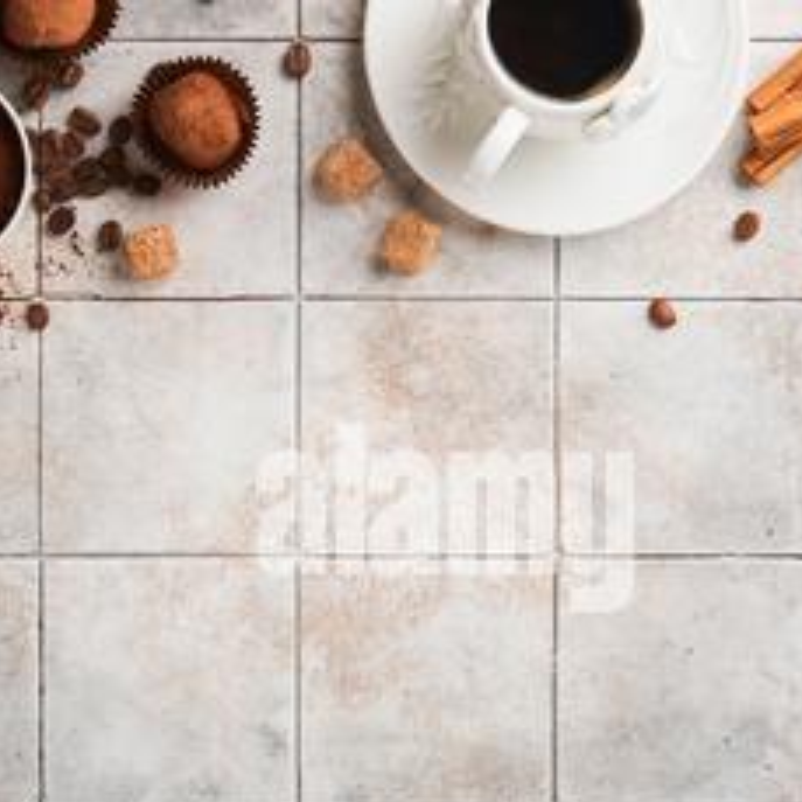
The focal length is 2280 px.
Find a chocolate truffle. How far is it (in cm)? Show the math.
Location: (197, 120)
Opposite edges: (173, 82), (225, 162)
Size in pixels = √((225 - 173)² + (162 - 82)²) = 95 px
True size ≈ 3.6 cm
Distance = focal length × true size / size in pixels = 2280 × 3.6 / 95 = 86.4 cm
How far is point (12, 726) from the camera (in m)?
0.899
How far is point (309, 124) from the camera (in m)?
0.883
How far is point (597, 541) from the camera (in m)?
0.899
